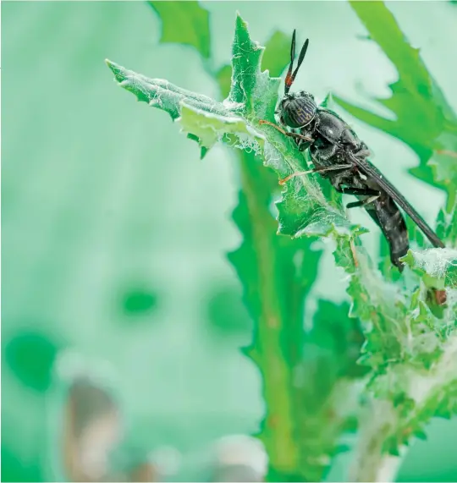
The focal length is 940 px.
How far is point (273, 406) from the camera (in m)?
0.08
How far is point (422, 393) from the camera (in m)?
0.07
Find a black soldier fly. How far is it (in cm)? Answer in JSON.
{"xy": [346, 162], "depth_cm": 6.9}
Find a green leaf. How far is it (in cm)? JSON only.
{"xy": [164, 93], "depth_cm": 5.9}
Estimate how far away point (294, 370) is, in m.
0.08
